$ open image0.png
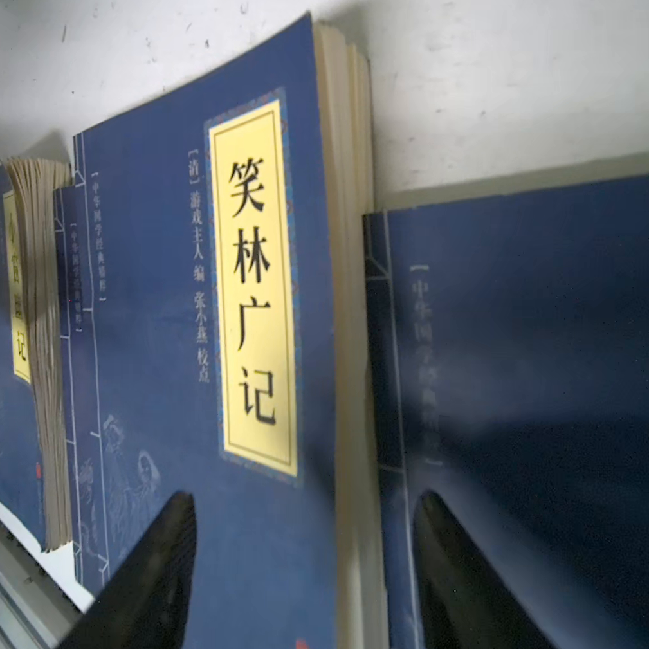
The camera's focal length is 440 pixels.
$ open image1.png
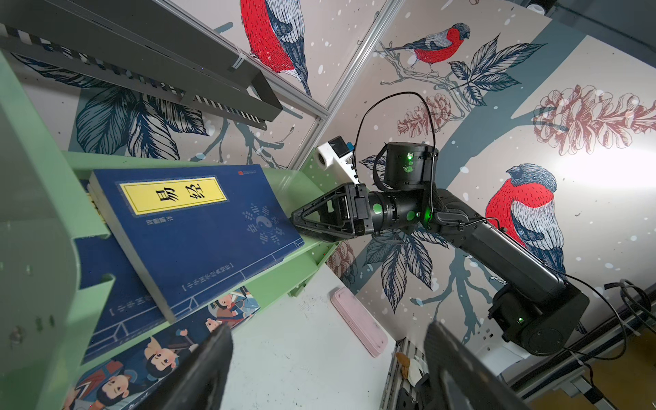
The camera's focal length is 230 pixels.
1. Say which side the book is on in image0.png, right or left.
left
